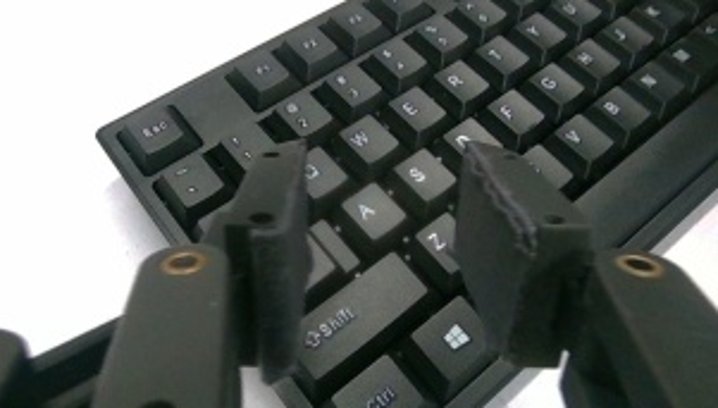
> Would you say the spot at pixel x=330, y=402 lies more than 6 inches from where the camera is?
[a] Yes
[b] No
[b]
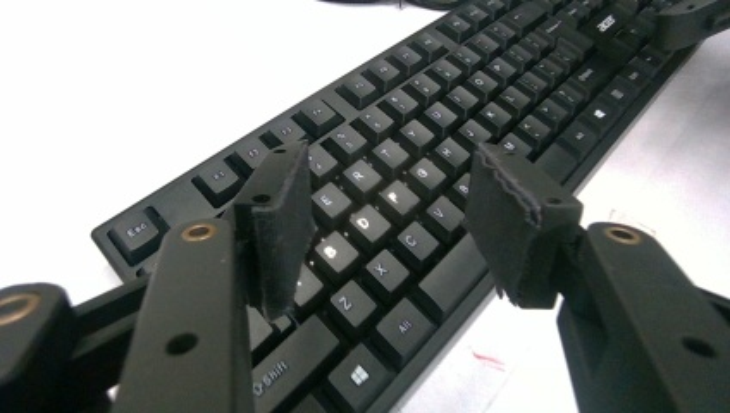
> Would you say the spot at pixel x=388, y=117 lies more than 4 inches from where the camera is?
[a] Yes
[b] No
[a]
